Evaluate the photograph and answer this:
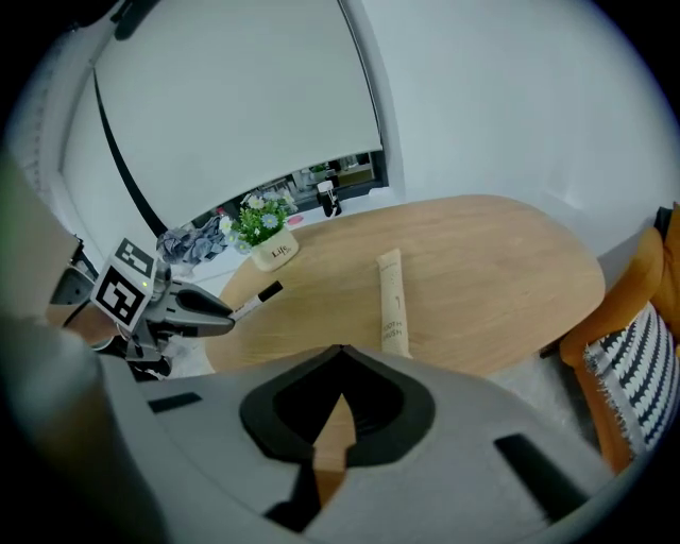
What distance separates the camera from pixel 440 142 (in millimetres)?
444

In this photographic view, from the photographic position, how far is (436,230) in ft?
1.12

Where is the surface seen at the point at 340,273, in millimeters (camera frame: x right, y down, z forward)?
(-3, 12, 317)

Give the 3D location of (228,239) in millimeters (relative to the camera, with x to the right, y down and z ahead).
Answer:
(-238, -59, 296)

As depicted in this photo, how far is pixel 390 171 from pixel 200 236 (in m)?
1.16

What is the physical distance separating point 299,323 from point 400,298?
0.16 meters

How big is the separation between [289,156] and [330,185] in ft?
0.78

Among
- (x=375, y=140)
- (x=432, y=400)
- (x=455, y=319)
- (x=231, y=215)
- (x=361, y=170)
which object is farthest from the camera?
(x=361, y=170)

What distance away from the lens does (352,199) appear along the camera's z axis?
0.86 m

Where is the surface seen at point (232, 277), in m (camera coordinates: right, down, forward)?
(-0.325, 0.031, 0.422)

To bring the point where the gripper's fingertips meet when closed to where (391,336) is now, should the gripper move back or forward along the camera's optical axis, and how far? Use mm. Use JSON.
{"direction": "forward", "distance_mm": 69}

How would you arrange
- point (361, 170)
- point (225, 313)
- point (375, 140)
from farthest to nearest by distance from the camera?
1. point (361, 170)
2. point (375, 140)
3. point (225, 313)

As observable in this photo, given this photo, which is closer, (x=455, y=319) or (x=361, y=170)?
(x=455, y=319)

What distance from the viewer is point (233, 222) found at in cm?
27.8

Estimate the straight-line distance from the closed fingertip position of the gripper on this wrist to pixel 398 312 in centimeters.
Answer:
11.4

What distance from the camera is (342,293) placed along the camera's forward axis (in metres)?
0.28

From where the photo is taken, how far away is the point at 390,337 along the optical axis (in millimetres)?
176

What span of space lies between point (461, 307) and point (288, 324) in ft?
0.88

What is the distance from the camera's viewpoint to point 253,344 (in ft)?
0.78

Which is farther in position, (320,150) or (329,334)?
(320,150)

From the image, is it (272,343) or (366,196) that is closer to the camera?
(272,343)

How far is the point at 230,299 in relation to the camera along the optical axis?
0.35 m

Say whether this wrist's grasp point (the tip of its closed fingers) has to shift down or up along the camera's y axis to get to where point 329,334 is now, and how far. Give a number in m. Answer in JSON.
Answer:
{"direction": "down", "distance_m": 0.044}

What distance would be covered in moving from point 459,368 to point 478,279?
0.15 meters

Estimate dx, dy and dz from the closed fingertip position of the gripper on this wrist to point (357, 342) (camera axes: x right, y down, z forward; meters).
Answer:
(0.028, 0.047, 0.096)

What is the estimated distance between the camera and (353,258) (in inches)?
13.47

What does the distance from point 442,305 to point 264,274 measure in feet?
1.27
